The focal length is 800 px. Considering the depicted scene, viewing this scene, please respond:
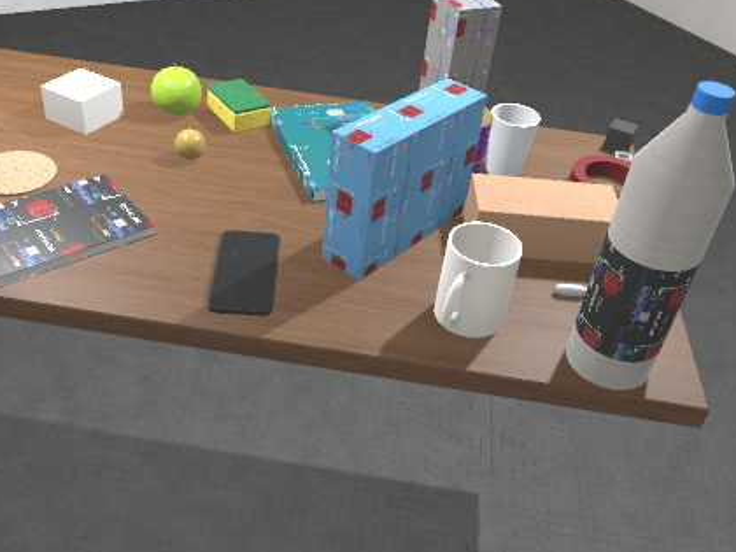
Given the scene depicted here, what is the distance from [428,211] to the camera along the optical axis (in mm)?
971

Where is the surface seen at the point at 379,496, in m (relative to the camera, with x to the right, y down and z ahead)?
(0.023, 0.431, 1.566)

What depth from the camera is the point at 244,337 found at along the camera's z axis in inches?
32.70

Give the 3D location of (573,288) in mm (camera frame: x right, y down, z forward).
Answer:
(237, 14, 930)

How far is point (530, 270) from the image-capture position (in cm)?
96.9

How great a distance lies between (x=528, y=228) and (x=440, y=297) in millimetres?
168

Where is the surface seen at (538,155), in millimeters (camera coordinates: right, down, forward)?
(253, -179, 1195)

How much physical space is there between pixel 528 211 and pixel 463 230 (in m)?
0.13

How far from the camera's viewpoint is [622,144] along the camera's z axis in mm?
1213

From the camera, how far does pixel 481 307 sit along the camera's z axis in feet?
2.75

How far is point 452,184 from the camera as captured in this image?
99.0 cm

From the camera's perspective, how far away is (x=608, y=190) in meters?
1.01

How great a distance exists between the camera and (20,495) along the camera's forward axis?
58.45 inches

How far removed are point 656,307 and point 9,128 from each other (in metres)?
0.87

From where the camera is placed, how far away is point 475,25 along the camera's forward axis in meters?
1.08
